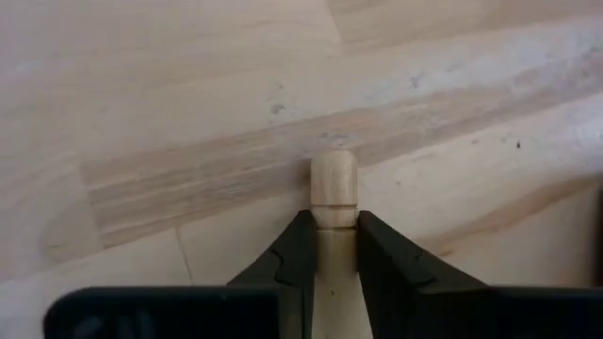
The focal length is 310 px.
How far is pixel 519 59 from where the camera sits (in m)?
0.161

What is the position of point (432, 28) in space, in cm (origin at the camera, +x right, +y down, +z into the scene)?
(6.1, -6.7, 14.3)

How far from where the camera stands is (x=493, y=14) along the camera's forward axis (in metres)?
0.158

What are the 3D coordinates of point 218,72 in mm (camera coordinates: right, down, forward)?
(-30, -35, 108)

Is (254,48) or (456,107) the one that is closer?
(254,48)

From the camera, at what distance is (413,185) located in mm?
130

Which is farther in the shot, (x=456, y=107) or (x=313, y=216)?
(x=456, y=107)

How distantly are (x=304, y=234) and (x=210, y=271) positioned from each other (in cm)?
3.8

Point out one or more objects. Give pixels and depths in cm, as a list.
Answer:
- trowel (334, 192): 10.2 cm

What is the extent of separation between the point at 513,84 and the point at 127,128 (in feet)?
0.588

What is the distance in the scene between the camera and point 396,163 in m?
0.128

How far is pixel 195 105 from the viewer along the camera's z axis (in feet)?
0.341

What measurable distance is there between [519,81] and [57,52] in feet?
0.660

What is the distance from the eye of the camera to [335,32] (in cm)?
12.5

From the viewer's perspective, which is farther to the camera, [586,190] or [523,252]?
[586,190]

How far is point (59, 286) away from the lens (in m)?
0.087

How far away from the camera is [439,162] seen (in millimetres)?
136

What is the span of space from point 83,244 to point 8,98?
0.047 meters
